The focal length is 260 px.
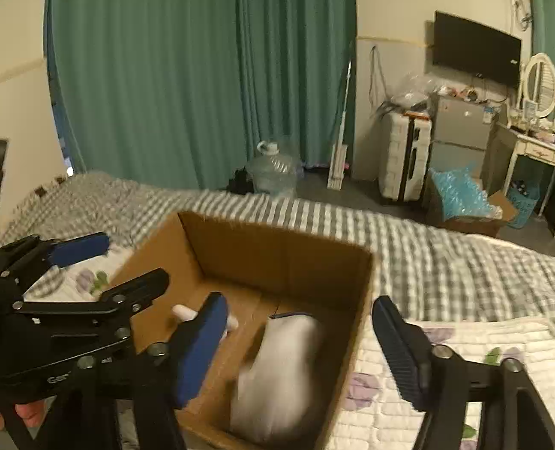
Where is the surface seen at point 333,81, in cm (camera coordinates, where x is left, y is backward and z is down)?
(-40.3, -175.3, -109.1)

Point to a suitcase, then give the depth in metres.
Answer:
(403, 155), 1.450 metres

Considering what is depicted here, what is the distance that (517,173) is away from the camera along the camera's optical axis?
1316 mm

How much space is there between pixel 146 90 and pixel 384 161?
1.496 metres

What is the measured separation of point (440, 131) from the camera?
51.27 inches

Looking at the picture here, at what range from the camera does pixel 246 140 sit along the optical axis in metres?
2.189

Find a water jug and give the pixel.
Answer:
(270, 170)

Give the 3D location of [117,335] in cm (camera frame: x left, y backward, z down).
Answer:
(7.3, -9.6, 4.9)

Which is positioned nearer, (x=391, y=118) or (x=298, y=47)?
(x=391, y=118)

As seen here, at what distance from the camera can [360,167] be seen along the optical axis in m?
2.007

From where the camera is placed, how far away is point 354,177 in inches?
81.64

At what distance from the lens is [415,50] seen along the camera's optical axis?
1357 millimetres

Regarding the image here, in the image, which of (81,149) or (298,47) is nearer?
(81,149)

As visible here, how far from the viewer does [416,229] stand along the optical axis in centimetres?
39.5

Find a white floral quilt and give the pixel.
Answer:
(529, 341)

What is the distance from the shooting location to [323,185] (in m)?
2.005

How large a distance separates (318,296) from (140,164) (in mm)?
1228

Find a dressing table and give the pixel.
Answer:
[549,146]

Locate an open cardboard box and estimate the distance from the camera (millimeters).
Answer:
[275, 250], 261 millimeters

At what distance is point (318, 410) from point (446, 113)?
1653mm

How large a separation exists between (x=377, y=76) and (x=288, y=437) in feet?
6.585

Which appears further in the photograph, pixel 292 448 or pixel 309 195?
pixel 309 195
